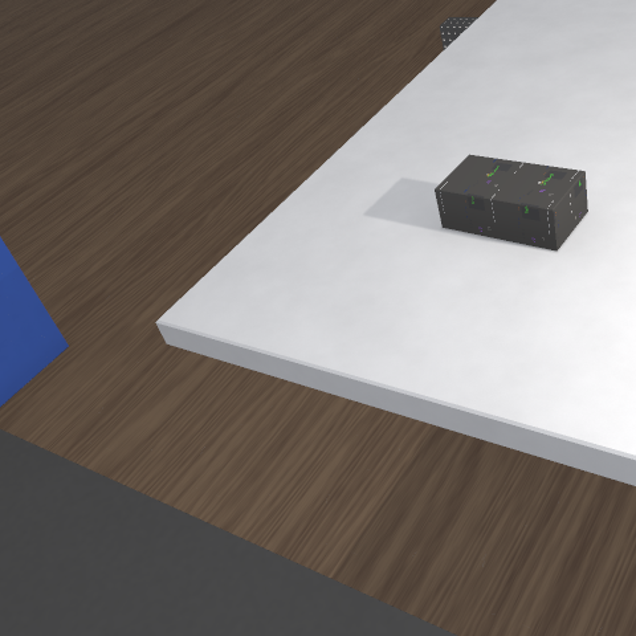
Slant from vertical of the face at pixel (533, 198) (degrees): 89
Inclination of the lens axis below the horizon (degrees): 37
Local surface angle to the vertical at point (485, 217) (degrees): 0
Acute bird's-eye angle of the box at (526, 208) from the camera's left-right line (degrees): 39
